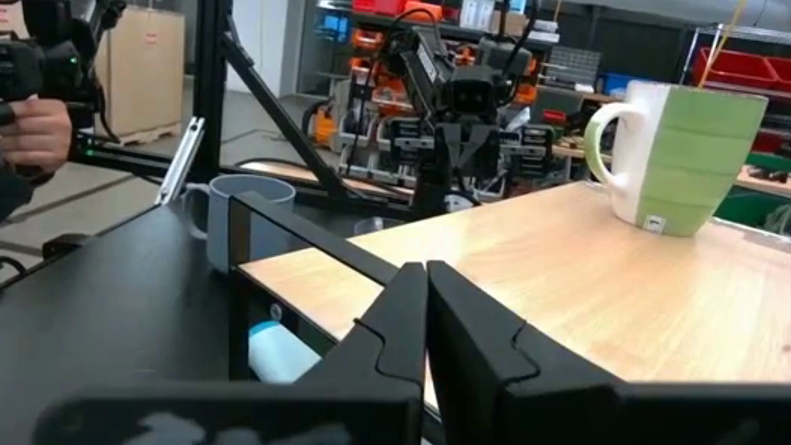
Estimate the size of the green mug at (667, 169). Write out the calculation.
Real span ≈ 10.4 cm
Edge pixels: (659, 234), (679, 86)
Apparent span = sqrt((679 - 659)^2 + (234 - 86)^2) = 149 px
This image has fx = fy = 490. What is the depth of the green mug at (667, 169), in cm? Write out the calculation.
Depth = focal length * real span / apparent span = 490 * 10.4 / 149 = 34.2 cm
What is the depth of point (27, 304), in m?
0.402
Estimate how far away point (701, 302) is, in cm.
25.0
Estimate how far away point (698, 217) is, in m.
0.337
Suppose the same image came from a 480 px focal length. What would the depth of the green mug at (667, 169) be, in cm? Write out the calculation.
Depth = focal length * real span / apparent span = 480 * 10.4 / 149 = 33.5 cm
